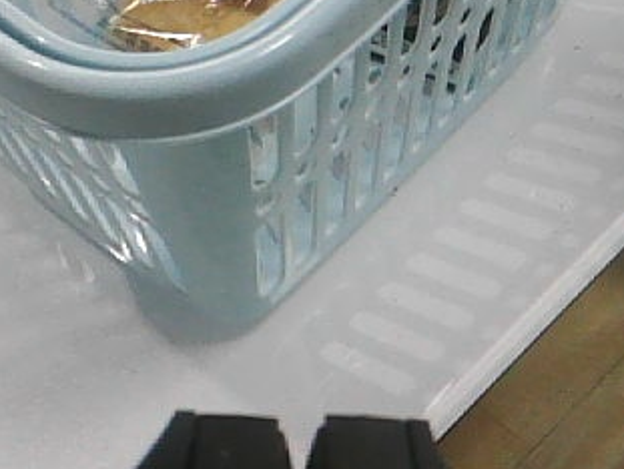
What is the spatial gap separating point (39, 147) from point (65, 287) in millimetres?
80

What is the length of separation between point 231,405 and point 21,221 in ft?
0.462

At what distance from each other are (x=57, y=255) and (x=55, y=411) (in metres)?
0.078

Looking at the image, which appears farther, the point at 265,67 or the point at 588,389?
the point at 588,389

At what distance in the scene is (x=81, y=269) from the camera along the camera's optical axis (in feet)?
1.448

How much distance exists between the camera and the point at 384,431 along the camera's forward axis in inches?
4.30

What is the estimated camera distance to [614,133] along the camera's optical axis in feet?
1.528

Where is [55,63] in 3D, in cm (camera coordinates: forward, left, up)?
(25.2, 6.5, 4.4)

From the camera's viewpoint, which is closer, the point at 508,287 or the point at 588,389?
the point at 508,287

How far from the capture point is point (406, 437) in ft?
0.355

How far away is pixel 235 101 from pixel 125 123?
29 mm

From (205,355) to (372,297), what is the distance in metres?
0.076

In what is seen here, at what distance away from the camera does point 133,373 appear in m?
0.410

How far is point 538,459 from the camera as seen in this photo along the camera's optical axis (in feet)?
3.924

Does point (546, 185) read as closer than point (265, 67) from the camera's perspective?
No

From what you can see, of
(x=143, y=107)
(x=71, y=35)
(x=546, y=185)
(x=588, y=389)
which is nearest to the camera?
(x=143, y=107)

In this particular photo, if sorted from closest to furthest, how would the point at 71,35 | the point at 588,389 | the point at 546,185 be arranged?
1. the point at 546,185
2. the point at 71,35
3. the point at 588,389

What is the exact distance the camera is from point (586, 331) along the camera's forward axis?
1280 mm

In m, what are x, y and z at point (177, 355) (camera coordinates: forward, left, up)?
(0.413, 0.057, -0.051)

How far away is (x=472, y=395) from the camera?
0.395 m

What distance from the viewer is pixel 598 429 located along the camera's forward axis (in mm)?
1208

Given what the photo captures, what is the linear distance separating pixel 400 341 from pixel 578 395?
891mm

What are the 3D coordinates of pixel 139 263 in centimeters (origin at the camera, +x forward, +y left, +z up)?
(41.1, 7.2, -1.2)
